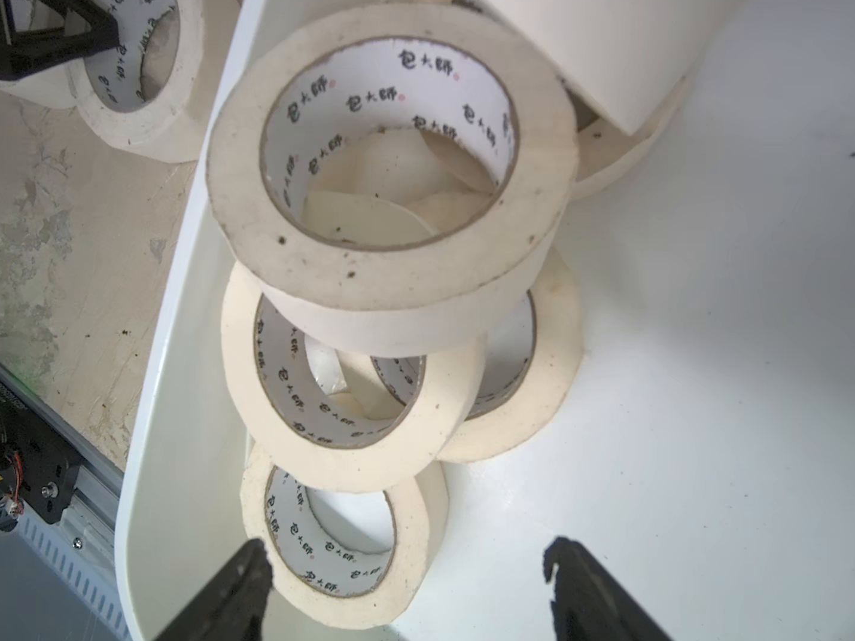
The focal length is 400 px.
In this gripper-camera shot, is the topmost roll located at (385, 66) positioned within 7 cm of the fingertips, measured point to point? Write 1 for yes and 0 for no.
0

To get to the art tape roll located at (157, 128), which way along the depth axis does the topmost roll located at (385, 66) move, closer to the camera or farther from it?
Farther.

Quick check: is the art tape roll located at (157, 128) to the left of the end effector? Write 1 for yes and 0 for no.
1

